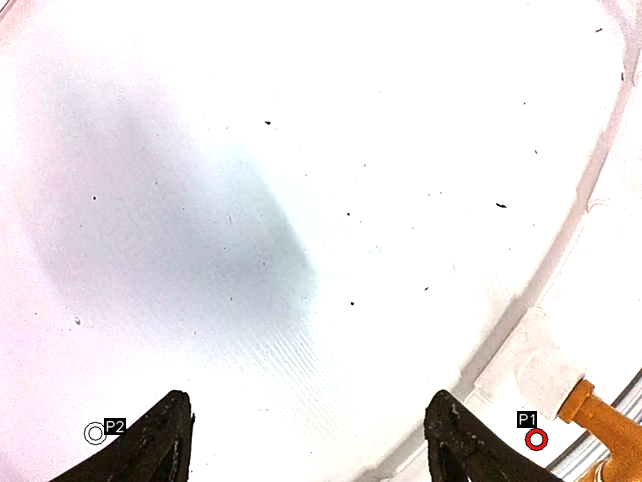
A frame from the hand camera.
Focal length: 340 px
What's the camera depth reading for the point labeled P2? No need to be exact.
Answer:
17 centimetres, roughly.
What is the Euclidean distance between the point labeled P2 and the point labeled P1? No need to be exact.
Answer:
It's about 34 centimetres.
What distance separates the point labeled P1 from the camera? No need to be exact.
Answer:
I'd say 21 centimetres.
